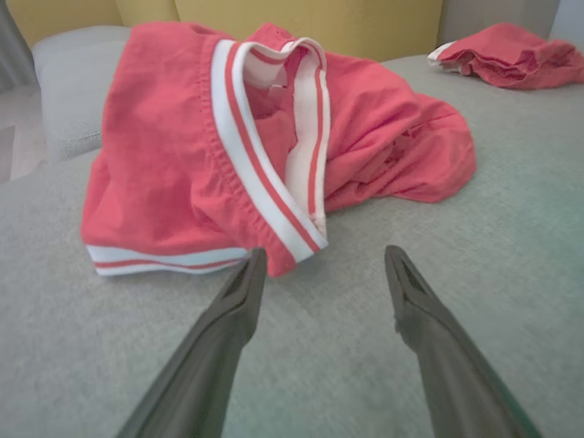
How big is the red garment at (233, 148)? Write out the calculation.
Real span ≈ 22.6 cm
Endpoints: (102, 148), (473, 149)
Span in pixels = √((473 − 102)² + (149 − 148)²) = 371 px
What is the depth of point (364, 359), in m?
0.128
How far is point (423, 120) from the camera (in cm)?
23.1
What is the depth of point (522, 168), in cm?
22.5
